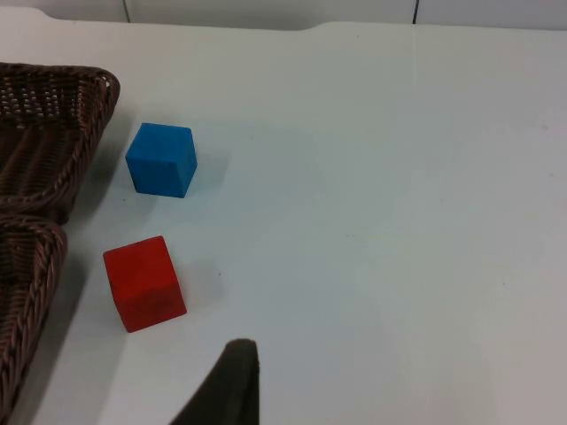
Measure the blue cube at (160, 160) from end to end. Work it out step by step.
Physical size ≈ 6.6 cm
Edge pixels: (157, 194), (165, 125)
Size in pixels = √((165 - 157)² + (194 - 125)²) = 69 px
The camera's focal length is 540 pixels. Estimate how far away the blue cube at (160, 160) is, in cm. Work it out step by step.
Depth = focal length · physical size / size in pixels = 540 · 6.6 / 69 = 51.7 cm
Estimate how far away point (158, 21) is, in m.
0.766
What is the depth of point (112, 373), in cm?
40.7
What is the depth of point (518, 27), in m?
0.714
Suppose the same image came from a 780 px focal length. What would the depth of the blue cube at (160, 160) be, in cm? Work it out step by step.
Depth = focal length · physical size / size in pixels = 780 · 6.6 / 69 = 74.6 cm
